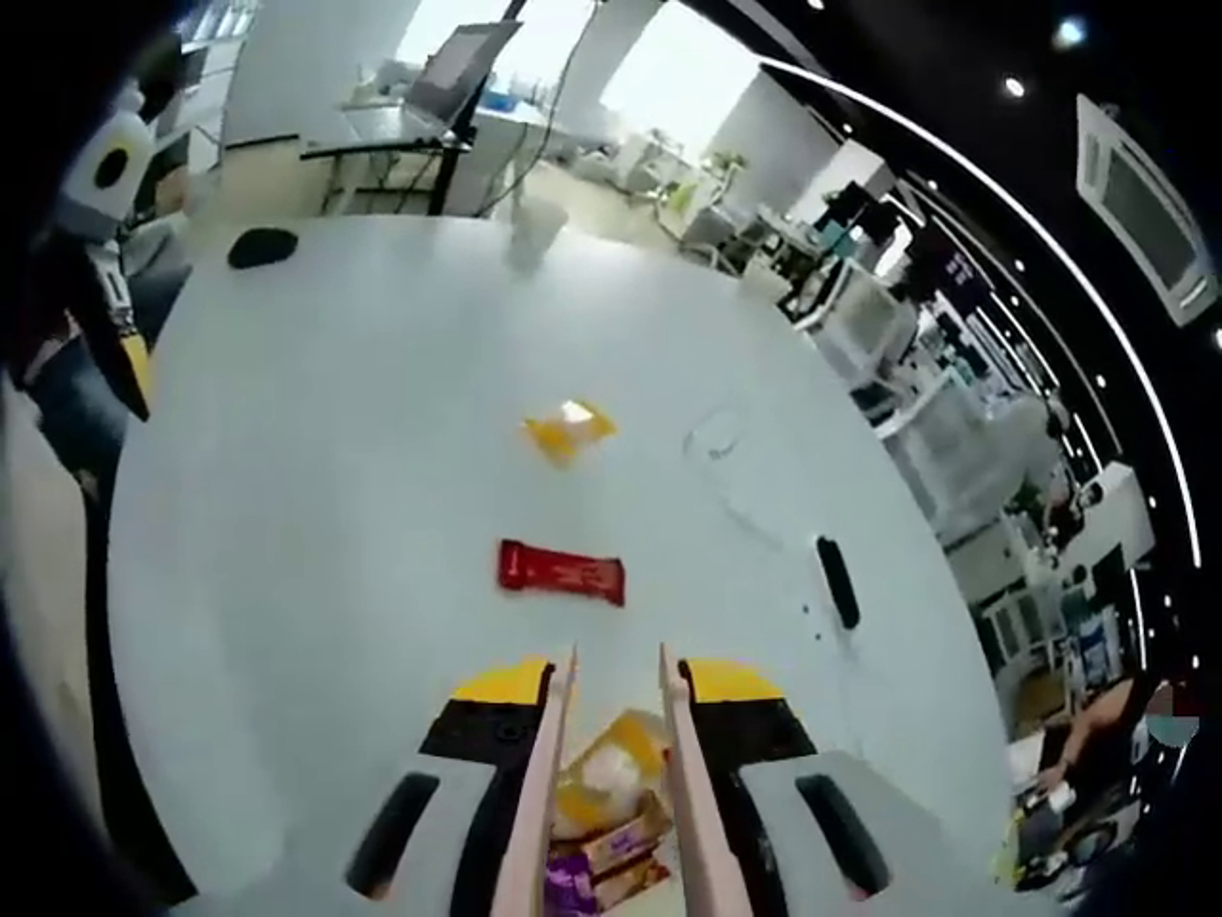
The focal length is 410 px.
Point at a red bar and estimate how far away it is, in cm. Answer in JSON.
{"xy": [562, 570], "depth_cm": 28.1}
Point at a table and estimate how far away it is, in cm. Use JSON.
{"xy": [287, 476], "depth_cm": 22.4}
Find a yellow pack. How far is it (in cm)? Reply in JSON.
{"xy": [569, 430], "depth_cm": 34.4}
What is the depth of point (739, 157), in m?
2.80
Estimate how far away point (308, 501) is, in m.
0.23
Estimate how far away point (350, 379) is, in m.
0.29
